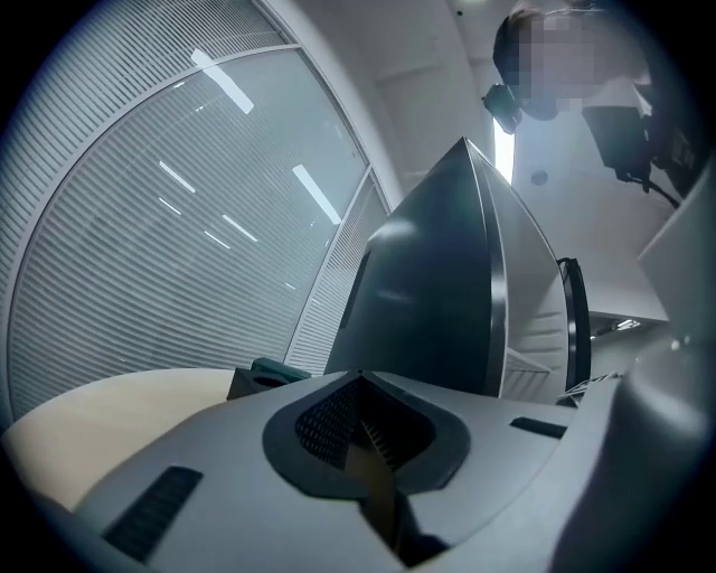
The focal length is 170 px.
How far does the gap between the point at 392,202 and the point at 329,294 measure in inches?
55.20

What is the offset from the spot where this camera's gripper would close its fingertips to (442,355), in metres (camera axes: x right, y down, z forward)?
(0.054, -0.005, 0.002)

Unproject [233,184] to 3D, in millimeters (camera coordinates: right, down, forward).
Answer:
(-482, -408, 504)

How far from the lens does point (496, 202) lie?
0.21m

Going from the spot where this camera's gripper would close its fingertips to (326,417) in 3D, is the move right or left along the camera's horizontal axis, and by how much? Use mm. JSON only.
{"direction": "left", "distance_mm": 24}

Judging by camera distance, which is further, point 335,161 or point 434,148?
point 434,148

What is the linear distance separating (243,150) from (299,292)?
27.66 inches

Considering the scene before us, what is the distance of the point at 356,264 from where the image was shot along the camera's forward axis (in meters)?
1.27

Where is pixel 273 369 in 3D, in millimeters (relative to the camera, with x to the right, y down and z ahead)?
(-214, 204, 379)

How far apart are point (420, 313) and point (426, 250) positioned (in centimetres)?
6.9

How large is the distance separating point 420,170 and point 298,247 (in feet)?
7.12

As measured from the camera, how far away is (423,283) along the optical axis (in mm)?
154

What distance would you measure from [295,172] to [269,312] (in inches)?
28.02

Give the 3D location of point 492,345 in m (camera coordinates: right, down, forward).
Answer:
(0.076, 0.031, 0.078)

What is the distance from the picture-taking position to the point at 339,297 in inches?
43.95

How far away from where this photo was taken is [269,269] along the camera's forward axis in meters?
0.70

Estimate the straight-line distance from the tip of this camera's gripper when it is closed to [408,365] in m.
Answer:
0.04

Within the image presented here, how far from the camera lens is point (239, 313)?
60.1 centimetres

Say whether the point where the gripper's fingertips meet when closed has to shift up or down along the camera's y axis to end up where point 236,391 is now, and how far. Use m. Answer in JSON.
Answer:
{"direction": "down", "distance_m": 0.137}

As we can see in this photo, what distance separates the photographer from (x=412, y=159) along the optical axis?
1.90 metres

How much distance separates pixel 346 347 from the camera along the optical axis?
0.955 feet

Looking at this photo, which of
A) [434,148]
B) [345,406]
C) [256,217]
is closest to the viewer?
[345,406]

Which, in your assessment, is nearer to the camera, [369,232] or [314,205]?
[314,205]

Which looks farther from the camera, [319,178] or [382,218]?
[382,218]

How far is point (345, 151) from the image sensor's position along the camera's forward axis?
104.5 centimetres

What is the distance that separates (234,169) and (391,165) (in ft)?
5.92

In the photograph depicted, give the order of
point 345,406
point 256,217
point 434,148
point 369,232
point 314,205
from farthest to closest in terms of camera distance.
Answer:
point 434,148 > point 369,232 > point 314,205 > point 256,217 > point 345,406
